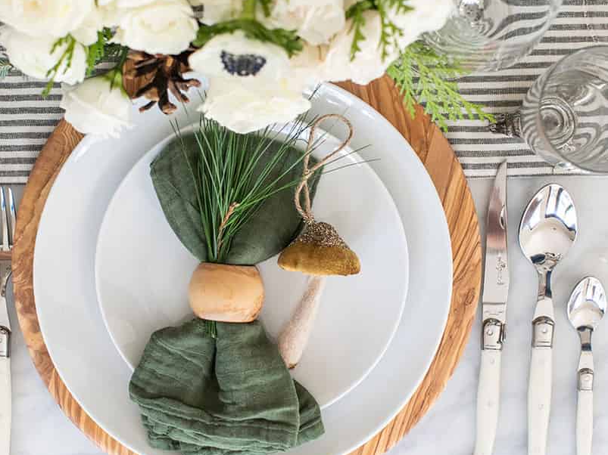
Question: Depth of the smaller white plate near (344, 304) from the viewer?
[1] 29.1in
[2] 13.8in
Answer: 1

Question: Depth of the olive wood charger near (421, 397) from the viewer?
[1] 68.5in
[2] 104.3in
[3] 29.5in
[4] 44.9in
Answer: 3

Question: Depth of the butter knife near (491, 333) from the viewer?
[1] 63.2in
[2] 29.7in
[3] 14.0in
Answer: 2

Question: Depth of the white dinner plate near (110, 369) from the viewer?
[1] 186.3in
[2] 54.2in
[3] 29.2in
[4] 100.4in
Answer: 3

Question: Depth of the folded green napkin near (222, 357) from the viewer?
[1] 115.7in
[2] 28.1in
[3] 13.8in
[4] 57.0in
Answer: 2

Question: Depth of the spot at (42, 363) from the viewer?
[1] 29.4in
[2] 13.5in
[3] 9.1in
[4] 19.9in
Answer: 1

